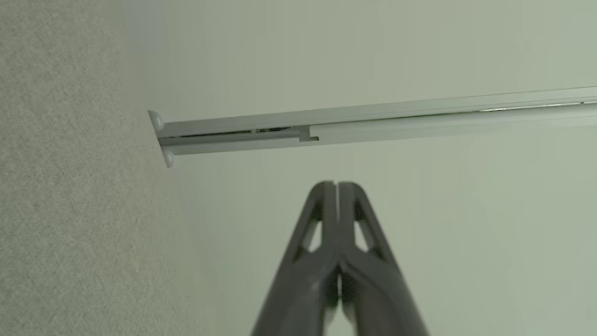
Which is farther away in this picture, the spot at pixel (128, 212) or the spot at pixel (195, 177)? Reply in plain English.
It's the spot at pixel (195, 177).

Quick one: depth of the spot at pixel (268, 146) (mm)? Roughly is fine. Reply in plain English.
787 mm, roughly.

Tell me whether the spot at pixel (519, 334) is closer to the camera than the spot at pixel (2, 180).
No

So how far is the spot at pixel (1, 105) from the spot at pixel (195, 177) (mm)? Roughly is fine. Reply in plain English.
Best guess: 613 mm.

